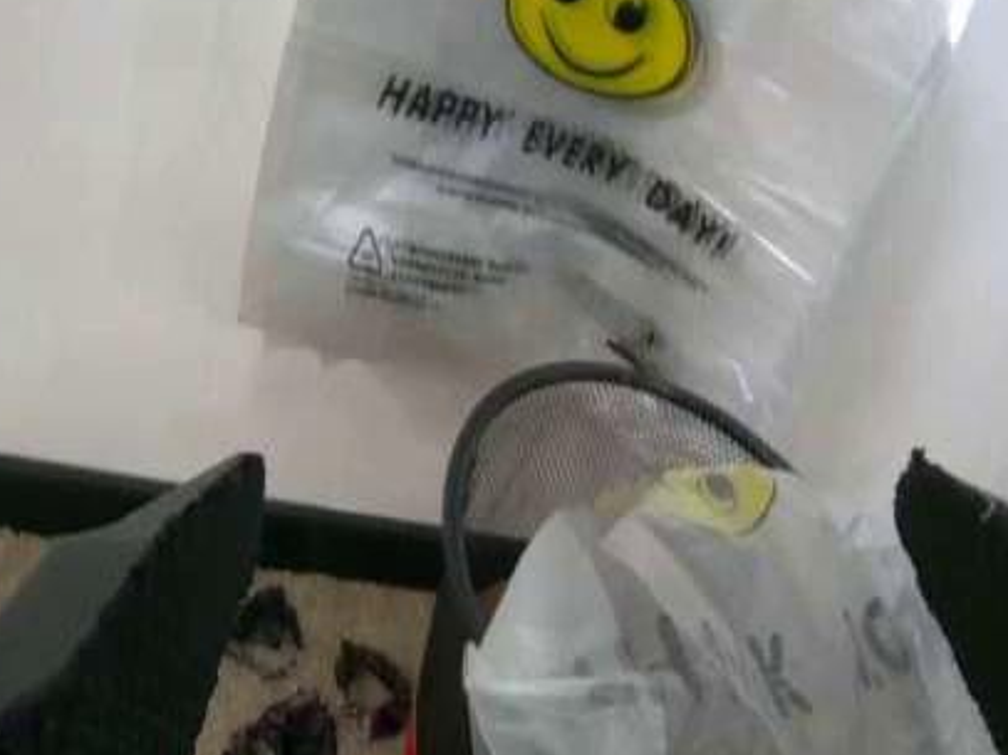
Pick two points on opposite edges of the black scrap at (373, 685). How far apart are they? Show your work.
Physical span ~ 4.4 cm
Endpoints: (346, 705), (399, 668)
Span in pixels = sqrt((399 - 346)**2 + (705 - 668)**2) = 65 px
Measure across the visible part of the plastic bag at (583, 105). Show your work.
Physical span ~ 29.7 cm
Endpoints: (286, 54), (891, 159)
Span in pixels = sqrt((891 - 286)**2 + (159 - 54)**2) = 614 px
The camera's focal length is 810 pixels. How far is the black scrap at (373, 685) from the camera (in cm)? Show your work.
Distance = focal length * physical span / span in pixels = 810 * 4.4 / 65 = 54.8 cm
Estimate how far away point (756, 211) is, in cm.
44.0
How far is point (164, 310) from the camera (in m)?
0.497
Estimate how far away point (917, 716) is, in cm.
35.0
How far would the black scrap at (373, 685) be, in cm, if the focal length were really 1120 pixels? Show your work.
Distance = focal length * physical span / span in pixels = 1120 * 4.4 / 65 = 75.8 cm
